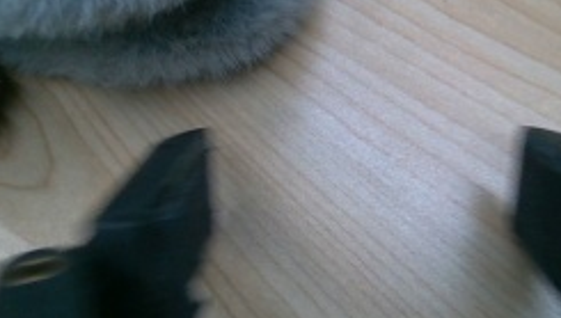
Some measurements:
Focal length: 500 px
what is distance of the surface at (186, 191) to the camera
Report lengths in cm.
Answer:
7.3
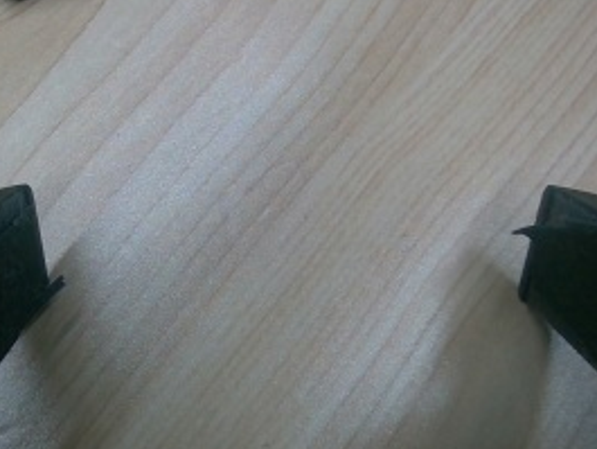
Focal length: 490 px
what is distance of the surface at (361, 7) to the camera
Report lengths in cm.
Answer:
12.4
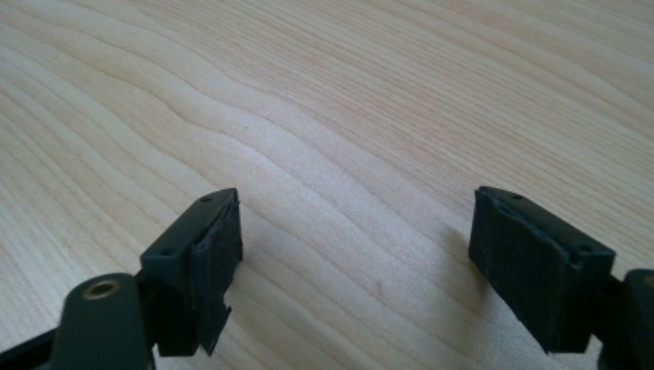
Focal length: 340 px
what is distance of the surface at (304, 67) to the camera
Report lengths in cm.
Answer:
14.6
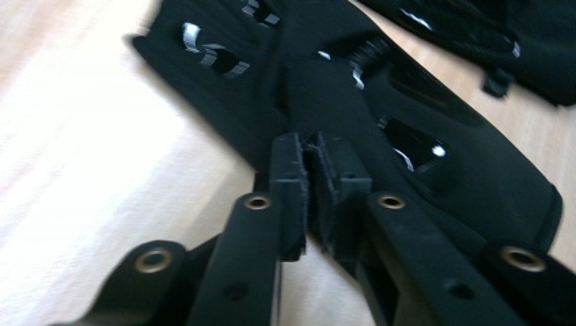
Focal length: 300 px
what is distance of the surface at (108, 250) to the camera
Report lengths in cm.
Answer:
9.9
